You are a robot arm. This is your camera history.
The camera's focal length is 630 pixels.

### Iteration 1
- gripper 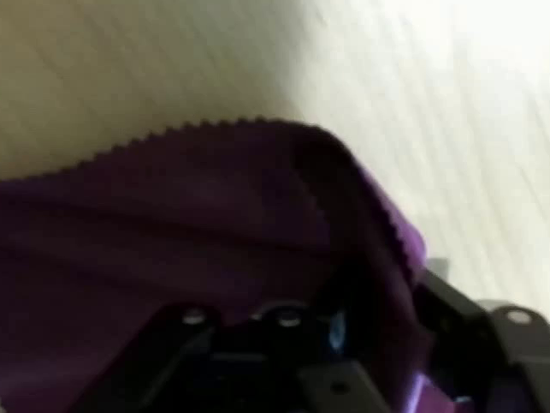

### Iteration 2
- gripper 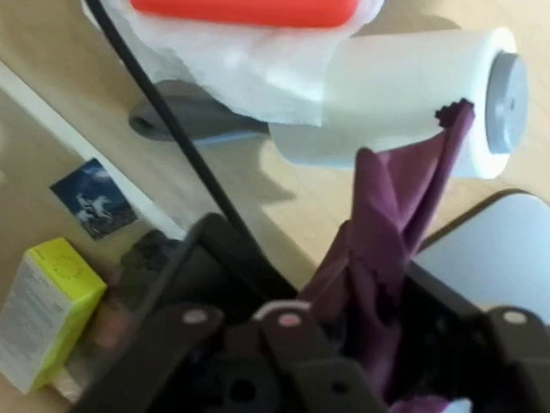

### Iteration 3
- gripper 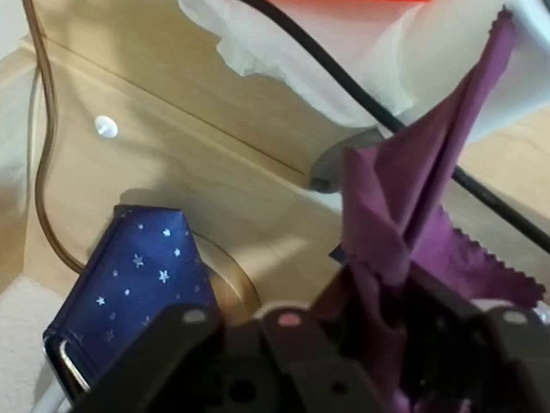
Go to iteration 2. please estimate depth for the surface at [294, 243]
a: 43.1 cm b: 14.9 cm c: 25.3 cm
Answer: a
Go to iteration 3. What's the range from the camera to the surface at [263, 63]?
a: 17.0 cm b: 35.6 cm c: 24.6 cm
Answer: b
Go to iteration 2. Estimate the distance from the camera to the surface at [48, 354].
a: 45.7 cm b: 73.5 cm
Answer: a
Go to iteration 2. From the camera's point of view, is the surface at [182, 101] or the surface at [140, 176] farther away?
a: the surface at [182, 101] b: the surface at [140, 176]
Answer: b
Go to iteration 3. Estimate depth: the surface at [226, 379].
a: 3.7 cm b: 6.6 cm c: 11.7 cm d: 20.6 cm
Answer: c
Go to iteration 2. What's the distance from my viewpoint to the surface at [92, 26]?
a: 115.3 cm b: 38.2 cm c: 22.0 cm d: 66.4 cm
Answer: b
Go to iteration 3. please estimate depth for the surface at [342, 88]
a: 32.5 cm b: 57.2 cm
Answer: a
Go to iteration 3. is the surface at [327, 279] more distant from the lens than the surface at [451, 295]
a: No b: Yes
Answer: b
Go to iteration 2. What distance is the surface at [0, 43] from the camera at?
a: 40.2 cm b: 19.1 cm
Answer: a
